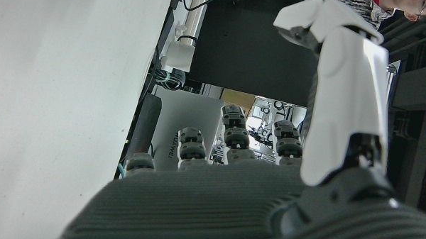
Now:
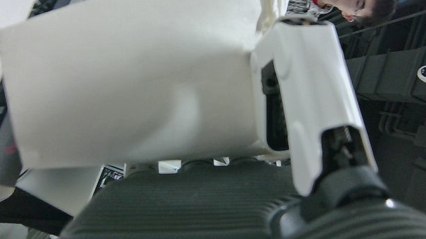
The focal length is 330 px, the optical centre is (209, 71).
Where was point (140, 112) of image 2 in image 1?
hidden
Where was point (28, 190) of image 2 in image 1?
hidden
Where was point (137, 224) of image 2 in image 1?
on the gripper
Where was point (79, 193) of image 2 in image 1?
hidden
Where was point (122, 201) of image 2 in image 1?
on the gripper
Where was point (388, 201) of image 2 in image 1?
on the gripper
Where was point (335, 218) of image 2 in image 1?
on the gripper
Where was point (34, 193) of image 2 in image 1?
hidden
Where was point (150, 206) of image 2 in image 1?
on the gripper
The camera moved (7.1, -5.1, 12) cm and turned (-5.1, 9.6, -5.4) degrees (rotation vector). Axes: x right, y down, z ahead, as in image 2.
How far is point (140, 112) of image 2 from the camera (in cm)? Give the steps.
Same point in image 1: hidden, so can't triangulate
Depth by eye ~ 21.0 cm
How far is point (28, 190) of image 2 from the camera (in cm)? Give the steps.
Same point in image 1: hidden, so can't triangulate
Depth by eye ~ 79.0 cm
